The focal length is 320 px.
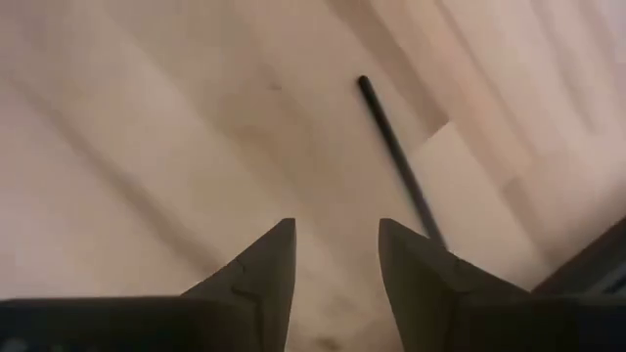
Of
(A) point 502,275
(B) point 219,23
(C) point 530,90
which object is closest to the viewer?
(B) point 219,23

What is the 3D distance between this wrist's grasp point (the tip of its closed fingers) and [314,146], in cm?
5.9

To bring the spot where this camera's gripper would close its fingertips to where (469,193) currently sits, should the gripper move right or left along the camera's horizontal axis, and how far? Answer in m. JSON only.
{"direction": "right", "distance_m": 0.076}

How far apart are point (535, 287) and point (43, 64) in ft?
0.922

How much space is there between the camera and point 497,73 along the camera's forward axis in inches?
6.33

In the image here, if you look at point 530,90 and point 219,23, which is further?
point 530,90

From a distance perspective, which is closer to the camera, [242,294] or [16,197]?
[242,294]

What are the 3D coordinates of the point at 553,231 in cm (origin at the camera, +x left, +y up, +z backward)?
(-14.2, -3.1, -18.4)

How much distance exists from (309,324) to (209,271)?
0.063 meters

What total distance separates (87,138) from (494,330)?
16.6 centimetres

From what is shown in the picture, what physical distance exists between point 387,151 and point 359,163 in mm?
16

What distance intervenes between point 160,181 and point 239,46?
73mm

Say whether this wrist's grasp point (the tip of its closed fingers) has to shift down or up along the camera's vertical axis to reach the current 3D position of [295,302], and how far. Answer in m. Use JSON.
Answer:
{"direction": "down", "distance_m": 0.049}

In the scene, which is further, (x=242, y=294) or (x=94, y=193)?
(x=94, y=193)

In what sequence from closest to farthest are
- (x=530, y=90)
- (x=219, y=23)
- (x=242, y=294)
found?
(x=242, y=294) → (x=219, y=23) → (x=530, y=90)

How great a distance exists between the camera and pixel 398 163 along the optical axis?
16.4 cm

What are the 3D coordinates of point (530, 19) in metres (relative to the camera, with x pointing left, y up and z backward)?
(-0.110, 0.080, -0.157)

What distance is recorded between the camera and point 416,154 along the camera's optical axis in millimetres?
164

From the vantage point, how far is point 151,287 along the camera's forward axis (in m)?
0.161

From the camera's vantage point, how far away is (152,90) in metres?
0.143

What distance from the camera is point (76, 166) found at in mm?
145

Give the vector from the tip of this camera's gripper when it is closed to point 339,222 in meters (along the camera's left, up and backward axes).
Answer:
(-0.005, -0.005, -0.057)

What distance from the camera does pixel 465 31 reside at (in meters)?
0.155

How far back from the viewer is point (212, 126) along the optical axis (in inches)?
5.87

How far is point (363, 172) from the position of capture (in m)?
0.163

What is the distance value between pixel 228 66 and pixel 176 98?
1.10 inches

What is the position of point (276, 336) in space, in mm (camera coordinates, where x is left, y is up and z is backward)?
(8, -36, -71)
